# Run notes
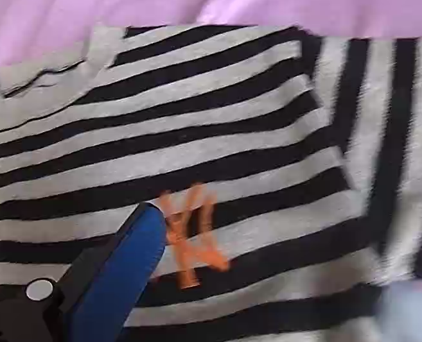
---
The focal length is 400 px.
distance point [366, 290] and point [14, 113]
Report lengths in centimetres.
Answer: Close to 27.5 cm.
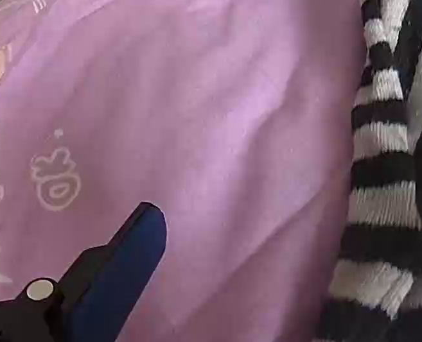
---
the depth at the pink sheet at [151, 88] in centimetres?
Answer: Its depth is about 23.0 cm.
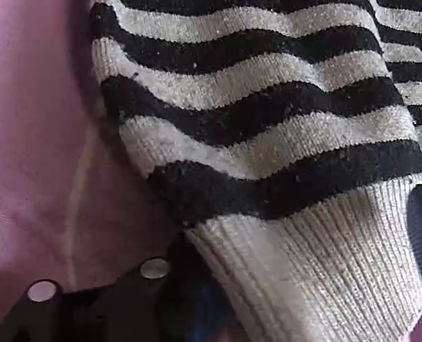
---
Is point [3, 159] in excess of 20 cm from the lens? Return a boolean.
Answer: False
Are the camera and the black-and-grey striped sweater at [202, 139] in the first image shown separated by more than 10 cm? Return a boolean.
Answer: True
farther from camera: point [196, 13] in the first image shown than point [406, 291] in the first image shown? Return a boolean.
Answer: True
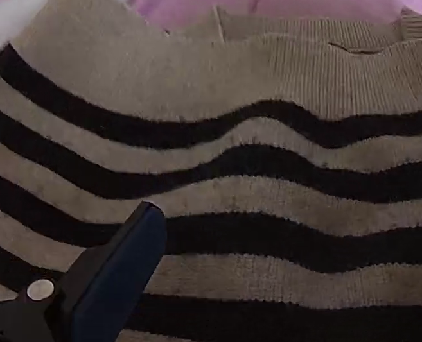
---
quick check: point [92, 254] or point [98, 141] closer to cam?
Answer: The closer one is point [92, 254].
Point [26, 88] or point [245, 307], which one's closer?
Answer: Looks like point [245, 307].
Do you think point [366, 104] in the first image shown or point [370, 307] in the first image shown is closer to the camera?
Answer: Point [370, 307] in the first image shown is nearer the lens.
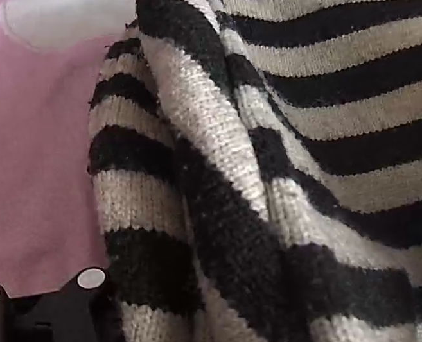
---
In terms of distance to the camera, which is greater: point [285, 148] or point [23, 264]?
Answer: Point [23, 264] is further.
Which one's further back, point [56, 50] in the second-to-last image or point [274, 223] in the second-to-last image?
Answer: point [56, 50] in the second-to-last image
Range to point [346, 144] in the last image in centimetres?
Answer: It's 11.9 cm away.
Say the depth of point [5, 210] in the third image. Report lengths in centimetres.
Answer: 9.9 cm from the camera.
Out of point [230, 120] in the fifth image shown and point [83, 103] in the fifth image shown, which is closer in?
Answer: It's point [230, 120] in the fifth image shown.
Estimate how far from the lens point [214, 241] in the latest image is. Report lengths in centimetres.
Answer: Roughly 8.2 cm from the viewpoint.
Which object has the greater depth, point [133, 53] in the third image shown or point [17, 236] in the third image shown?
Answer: I think point [133, 53] in the third image shown.
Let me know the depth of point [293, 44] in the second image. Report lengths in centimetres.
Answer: The depth is 21.6 cm.
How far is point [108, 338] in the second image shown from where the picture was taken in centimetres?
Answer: Roughly 8.9 cm from the viewpoint.
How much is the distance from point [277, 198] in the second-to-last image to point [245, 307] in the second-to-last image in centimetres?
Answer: I'd say 3.8 cm.
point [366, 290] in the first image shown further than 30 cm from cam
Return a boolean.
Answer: False
